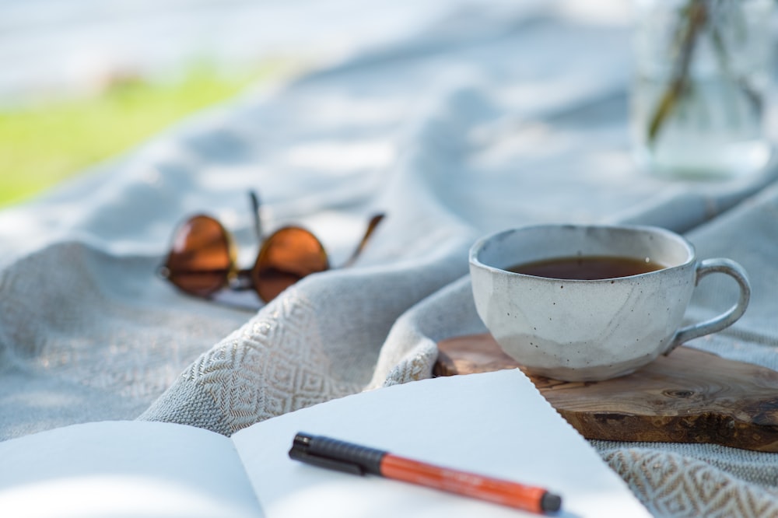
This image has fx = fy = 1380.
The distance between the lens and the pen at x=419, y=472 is 55.6 centimeters.
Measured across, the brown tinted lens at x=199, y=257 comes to 5.2 centimeters.
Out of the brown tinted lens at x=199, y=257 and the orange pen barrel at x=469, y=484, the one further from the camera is the brown tinted lens.
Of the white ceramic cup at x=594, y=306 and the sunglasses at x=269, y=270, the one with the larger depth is the sunglasses.
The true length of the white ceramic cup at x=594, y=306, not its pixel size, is 13.0 centimeters.
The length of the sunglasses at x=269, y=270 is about 13.5 centimeters.
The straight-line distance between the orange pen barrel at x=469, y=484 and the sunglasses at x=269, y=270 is 34.9 centimeters.
